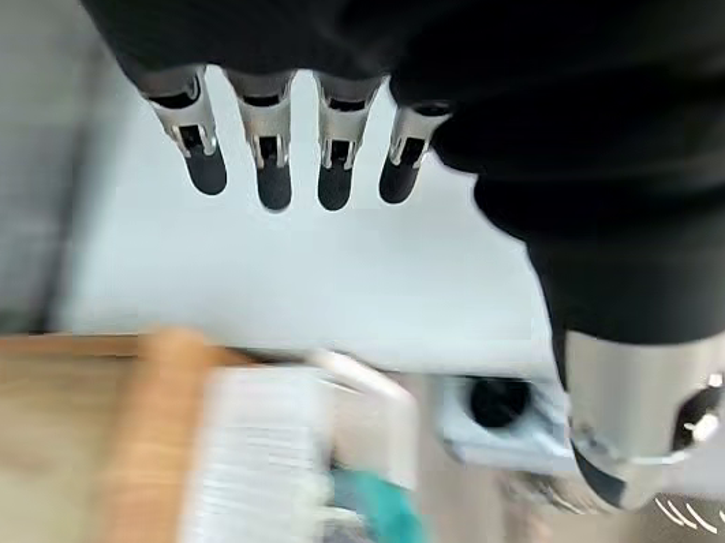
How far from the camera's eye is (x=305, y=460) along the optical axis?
33.7cm

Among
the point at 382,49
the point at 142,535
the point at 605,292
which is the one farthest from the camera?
the point at 142,535

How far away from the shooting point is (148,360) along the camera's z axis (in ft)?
1.135

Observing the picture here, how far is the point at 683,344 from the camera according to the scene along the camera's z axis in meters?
0.100

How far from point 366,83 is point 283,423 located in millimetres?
310

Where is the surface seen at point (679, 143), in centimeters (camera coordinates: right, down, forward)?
(4.2, -1.7, 6.0)

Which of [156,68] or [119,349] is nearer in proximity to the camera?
[156,68]

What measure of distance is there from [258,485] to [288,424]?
0.054 meters

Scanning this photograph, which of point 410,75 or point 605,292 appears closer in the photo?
point 410,75

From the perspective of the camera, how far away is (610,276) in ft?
0.287

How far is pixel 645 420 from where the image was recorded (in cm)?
13.8

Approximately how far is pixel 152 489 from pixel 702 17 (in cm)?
38.8

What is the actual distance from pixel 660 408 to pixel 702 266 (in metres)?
0.069

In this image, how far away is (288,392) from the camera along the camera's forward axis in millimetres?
361

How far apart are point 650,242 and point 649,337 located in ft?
0.110

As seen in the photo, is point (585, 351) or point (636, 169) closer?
point (636, 169)

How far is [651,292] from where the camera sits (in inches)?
3.44

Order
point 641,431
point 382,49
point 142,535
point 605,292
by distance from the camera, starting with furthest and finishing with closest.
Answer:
point 142,535
point 641,431
point 605,292
point 382,49

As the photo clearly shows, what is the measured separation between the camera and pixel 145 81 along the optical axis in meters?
0.095

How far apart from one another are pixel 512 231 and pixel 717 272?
1.49 inches

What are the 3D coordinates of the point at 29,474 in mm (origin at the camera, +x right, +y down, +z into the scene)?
(-321, 195, 387)

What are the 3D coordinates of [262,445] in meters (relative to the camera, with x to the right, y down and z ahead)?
(-0.085, 0.148, 0.351)

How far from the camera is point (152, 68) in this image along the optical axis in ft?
0.237
